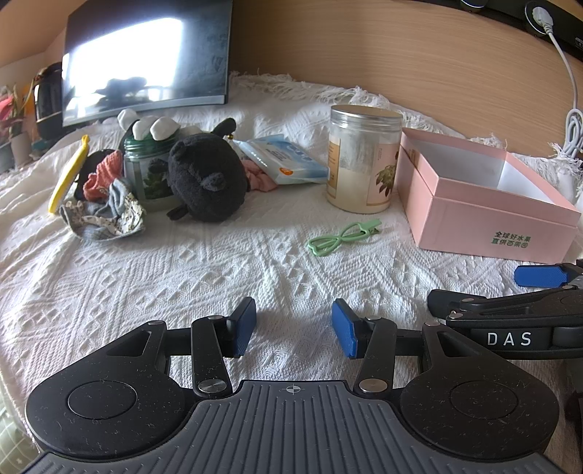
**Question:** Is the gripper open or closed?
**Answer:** The gripper is open.

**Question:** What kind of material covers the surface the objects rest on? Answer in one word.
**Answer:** Fabric

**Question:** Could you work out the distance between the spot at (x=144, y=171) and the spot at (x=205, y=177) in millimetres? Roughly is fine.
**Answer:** 78

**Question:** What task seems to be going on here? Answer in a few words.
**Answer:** Picking up a small green item

